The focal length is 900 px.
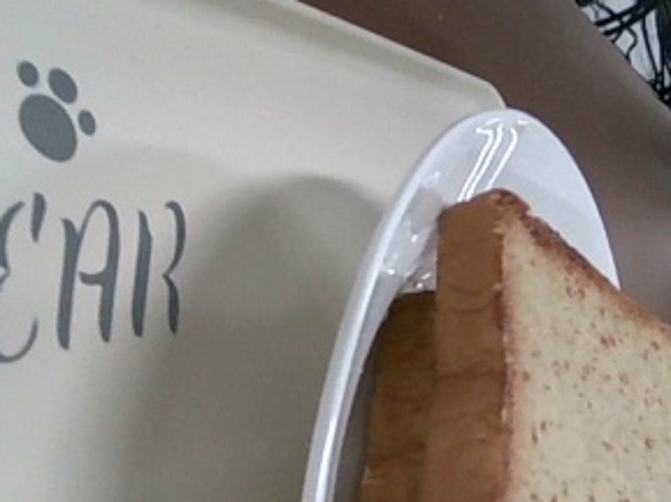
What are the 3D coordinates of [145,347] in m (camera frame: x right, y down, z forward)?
(-0.041, 0.021, 0.196)

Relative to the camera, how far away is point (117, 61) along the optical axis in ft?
0.657

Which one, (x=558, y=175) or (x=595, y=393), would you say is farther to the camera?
(x=558, y=175)

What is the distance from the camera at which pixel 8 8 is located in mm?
175

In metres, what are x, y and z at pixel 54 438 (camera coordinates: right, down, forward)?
(-0.053, 0.035, 0.170)

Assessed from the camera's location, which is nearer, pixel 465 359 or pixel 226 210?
pixel 465 359

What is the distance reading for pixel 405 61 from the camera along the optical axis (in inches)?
13.13

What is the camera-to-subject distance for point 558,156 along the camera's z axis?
9.62 inches

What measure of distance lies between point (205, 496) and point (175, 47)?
10.6cm

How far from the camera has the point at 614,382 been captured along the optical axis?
20.9 centimetres

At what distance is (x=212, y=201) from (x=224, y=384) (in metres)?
0.045

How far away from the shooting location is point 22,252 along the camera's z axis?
170 mm

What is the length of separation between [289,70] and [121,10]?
2.77 inches

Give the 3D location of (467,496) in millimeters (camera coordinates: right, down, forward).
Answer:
(25, 46, 167)

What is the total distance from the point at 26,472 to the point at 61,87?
0.076m

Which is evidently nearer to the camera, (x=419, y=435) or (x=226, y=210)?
(x=419, y=435)

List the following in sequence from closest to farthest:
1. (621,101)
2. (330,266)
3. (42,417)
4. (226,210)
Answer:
(42,417), (226,210), (330,266), (621,101)

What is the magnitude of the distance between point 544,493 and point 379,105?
0.176 metres

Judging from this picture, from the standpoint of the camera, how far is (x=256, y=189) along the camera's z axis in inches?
9.53

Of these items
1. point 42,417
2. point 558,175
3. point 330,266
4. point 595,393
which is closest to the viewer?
point 42,417

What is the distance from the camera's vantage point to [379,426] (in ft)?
0.625

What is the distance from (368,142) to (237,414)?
11.9cm

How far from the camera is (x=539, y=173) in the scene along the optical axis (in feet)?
0.804
